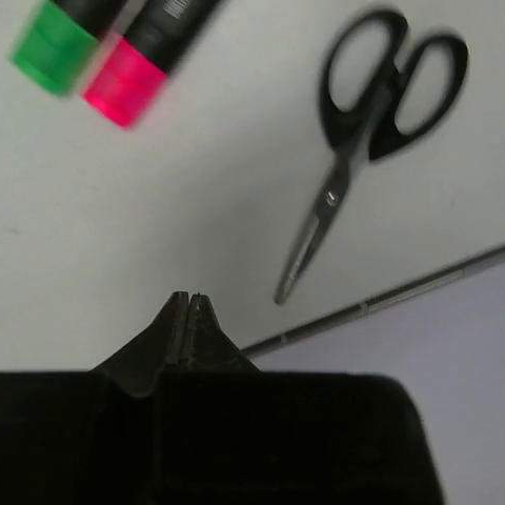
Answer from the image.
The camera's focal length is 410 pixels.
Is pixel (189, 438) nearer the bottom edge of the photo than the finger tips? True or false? true
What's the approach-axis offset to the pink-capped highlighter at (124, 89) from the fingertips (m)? around 0.091 metres
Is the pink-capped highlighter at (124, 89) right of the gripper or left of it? left
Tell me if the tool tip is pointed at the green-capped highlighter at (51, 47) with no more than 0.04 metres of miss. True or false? false
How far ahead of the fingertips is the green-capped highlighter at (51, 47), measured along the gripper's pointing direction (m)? around 0.098 metres
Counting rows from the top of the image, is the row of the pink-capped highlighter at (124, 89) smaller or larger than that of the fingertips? smaller
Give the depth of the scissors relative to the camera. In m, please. around 0.215 metres
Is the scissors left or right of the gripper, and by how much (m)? right: 0.073 metres
